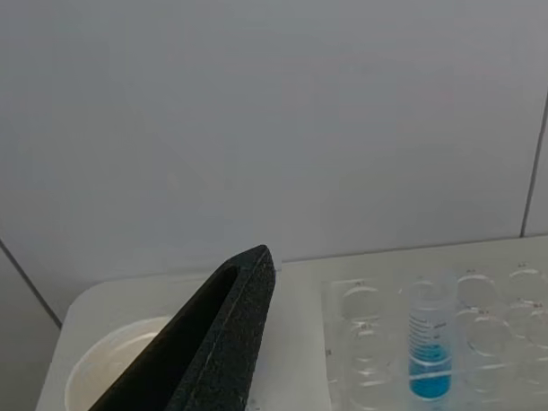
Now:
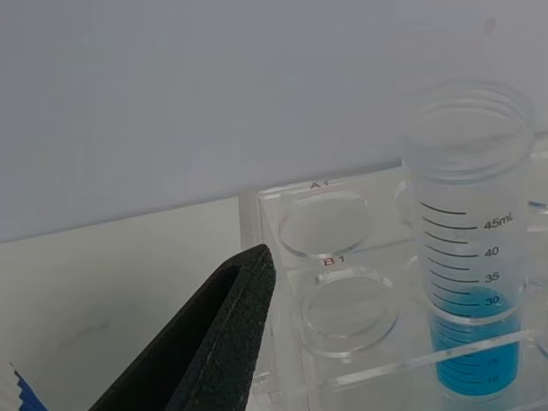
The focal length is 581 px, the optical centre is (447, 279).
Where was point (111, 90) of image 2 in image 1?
[245, 203]
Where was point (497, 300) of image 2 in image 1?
[439, 355]
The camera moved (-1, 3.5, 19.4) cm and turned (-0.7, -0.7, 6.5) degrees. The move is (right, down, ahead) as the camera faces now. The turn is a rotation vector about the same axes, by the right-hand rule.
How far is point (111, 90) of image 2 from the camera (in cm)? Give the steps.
Same point in image 1: (245, 203)
Lens distortion: small
Corrected for the turn = (245, 203) rotated by (0.7, 0.7, -6.5) degrees = (245, 219)
Parallax in x = 245 - 111 = 134 px
Pixels from centre = 245 - 447 = -202 px
Depth = (focal length × move right - pixels from centre × move ahead) / parallax = (581 × (-1) - (-202) × 19.4) / 134 = (-581 - (-3918.8)) / 134 = 3337.8 / 134 = 24.9 cm
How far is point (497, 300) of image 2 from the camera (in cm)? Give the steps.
Same point in image 1: (439, 355)
Lens distortion: small
Corrected for the turn = (439, 355) rotated by (0.7, 0.7, -6.5) degrees = (454, 348)
Parallax in y = 348 - 300 = 48 px
Pixels from centre = 348 - 279 = 69 px
Depth = (focal length × move down - pixels from centre × move ahead) / parallax = (581 × 3.5 - 69 × 19.4) / 48 = (2033.5 - 1338.6) / 48 = 694.9 / 48 = 14.5 cm
